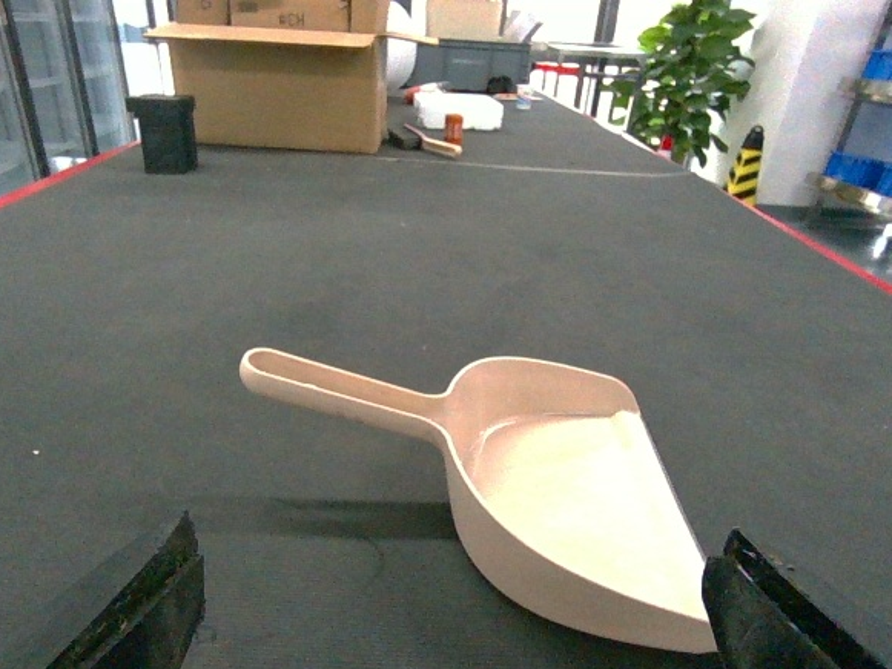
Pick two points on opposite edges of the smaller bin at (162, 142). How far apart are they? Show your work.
Physical size ≈ 14.7 cm
Endpoints: (160, 96), (164, 173)
Apparent size = √((164 − 160)² + (173 − 96)²) = 77 px
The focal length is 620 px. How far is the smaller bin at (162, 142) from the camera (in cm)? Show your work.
Depth = focal length × physical size / apparent size = 620 × 14.7 / 77 = 118.4 cm
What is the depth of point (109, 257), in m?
0.802
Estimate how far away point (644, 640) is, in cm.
29.4
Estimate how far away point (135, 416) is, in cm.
47.1
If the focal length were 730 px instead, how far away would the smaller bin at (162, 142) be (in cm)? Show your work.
Depth = focal length × physical size / apparent size = 730 × 14.7 / 77 = 139.4 cm
